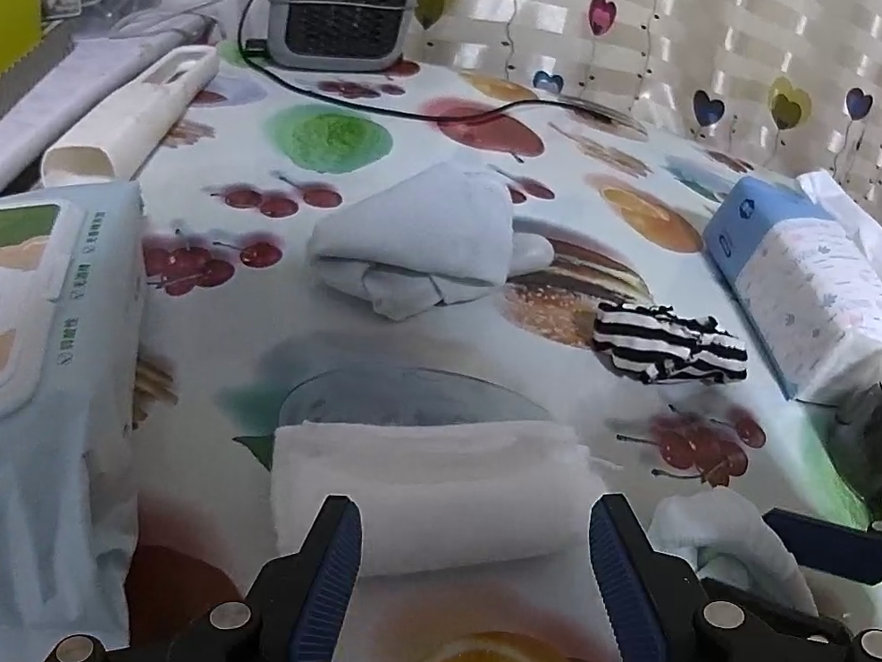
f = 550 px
What is the distance between the white rag at (714, 530) and the small cloth at (650, 344), measured point to point? In centimeters, please. Format: JSON
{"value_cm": 8.7}
What would a ruler say the towel at (436, 240) is, lengthwise? In centimeters, please. Format: JSON
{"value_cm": 7.9}
Teleop here, how wide is the towel at (436, 240) so I can set the jaws? In centimeters, please. Format: JSON
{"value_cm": 5.5}
